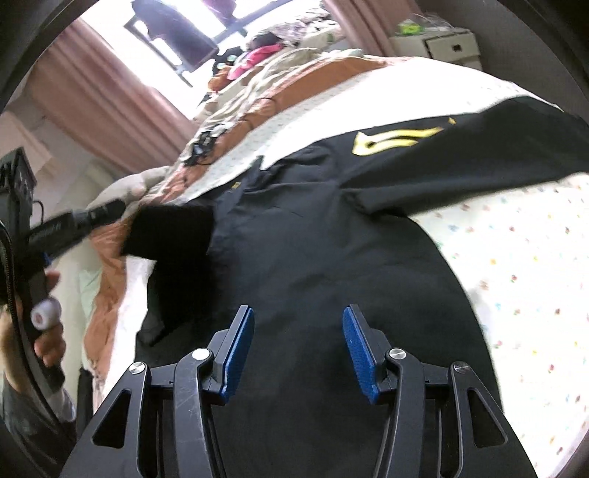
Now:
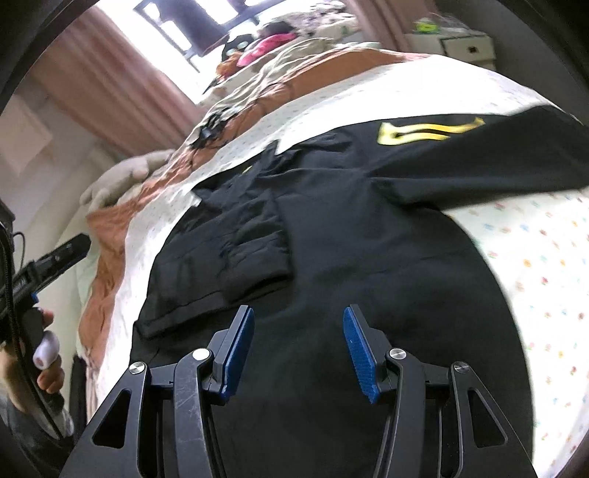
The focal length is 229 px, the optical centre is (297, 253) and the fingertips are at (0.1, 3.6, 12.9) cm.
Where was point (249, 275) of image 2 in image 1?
[239, 285]
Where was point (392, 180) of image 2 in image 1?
[359, 191]
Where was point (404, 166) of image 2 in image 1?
[372, 175]
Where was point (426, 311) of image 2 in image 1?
[390, 314]
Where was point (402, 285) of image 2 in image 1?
[367, 290]
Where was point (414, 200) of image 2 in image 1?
[380, 209]
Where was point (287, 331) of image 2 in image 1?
[275, 335]
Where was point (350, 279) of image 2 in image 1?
[322, 286]
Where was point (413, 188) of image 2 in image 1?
[378, 197]
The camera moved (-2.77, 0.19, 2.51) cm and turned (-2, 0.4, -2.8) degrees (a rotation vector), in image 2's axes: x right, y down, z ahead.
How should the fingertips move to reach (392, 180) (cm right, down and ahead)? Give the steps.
Match in image 1: (359, 191)
Lens distortion: too large to triangulate
Estimated depth ≈ 22.5 cm
Right of the camera ≈ 10.3 cm
Down from the camera ≈ -7.9 cm
Offset = (right, down, depth) - fingertips = (10.3, -7.9, 22.5) - (0.1, 3.6, 12.9) = (10.2, -11.5, 9.6) cm
Between the fingers? no
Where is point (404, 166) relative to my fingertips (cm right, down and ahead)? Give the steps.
Match in image 1: (372, 175)
Lens distortion: too large to triangulate
Estimated depth ≈ 22.6 cm
Right of the camera ≈ 12.0 cm
Down from the camera ≈ -9.9 cm
Offset = (right, down, depth) - fingertips = (12.0, -9.9, 22.6) - (0.1, 3.6, 12.9) = (11.9, -13.5, 9.7) cm
Between the fingers? no
